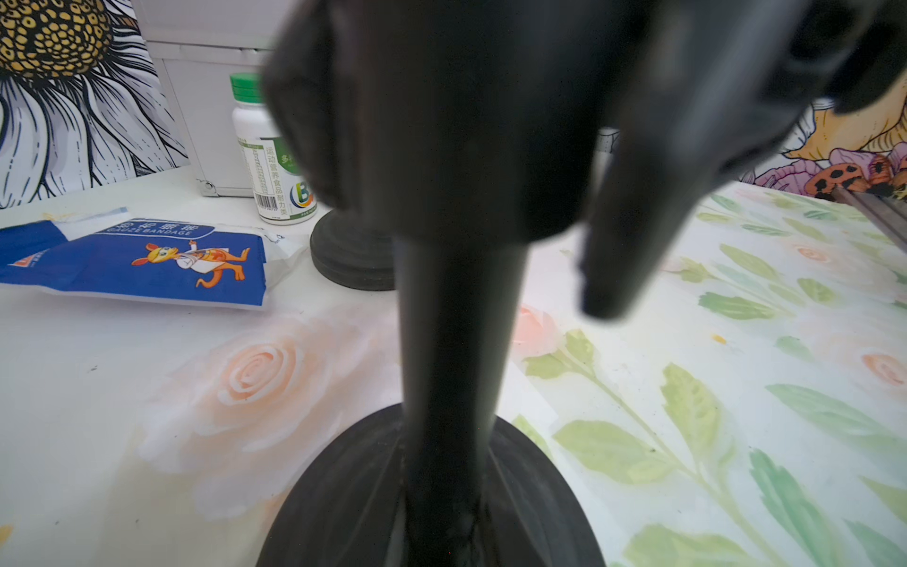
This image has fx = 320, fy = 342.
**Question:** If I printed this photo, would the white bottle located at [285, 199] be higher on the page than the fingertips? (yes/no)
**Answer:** yes

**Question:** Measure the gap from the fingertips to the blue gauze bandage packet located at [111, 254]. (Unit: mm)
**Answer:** 216 millimeters

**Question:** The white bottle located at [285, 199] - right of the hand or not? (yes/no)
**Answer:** no

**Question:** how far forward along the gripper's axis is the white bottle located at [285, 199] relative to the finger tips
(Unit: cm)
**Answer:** 20.9 centimeters

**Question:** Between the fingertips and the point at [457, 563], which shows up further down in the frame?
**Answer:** the point at [457, 563]

